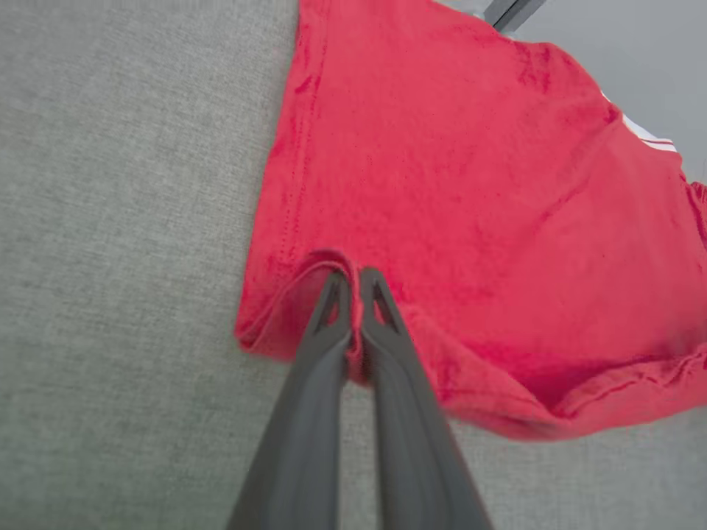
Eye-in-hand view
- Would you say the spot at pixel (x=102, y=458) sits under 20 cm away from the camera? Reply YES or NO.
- YES.
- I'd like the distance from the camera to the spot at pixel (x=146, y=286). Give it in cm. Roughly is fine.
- 12 cm.
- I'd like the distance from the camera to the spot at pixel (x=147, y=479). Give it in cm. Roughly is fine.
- 11 cm.
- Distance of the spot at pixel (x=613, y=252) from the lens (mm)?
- 236 mm.
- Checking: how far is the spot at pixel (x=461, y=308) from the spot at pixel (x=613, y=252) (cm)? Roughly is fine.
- 14 cm.
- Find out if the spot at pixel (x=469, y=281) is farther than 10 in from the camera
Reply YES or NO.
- NO.
